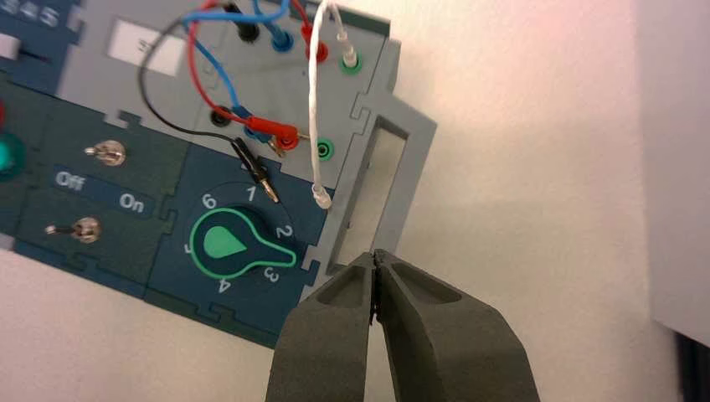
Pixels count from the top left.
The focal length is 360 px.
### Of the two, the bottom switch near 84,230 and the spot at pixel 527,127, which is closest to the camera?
The bottom switch near 84,230, it seems.

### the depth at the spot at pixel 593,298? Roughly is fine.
Its depth is about 12 inches.

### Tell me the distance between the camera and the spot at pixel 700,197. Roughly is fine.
It's about 10 inches away.

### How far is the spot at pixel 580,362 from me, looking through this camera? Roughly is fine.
Its depth is about 12 inches.

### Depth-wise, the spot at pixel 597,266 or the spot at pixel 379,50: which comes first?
The spot at pixel 379,50 is nearer.

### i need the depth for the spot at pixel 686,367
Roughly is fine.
11 inches.

